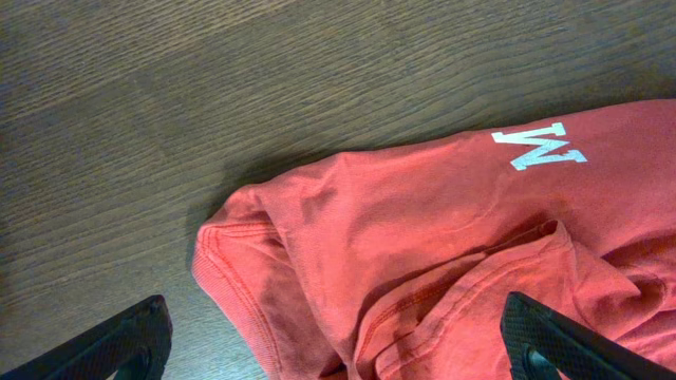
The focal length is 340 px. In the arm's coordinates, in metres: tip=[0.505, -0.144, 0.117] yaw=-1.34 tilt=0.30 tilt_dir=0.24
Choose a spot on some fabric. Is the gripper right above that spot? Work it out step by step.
Fabric: at (364, 254)
Where the gripper would land: (337, 223)
Offset right in the picture ≈ 0.017 m
Offset up in the picture ≈ -0.021 m
Picture right, in the arm's axes = (cos(yaw), sin(yaw)) = (cos(-1.34), sin(-1.34)) = (0.229, -0.973)
Picture up, in the arm's axes = (-sin(yaw), cos(yaw)) = (0.973, 0.229)
Move = offset right · picture right + offset up · picture up = 0.017 · (0.229, -0.973) + (-0.021) · (0.973, 0.229) = (-0.017, -0.021) m
Goal = tip + move = (0.505, -0.144) + (-0.017, -0.021) = (0.488, -0.165) m
Length of the move = √((-0.017)² + (-0.021)²) = 0.027 m
Lined up (within 0.02 m)? 0.027 ≥ 0.02, so no
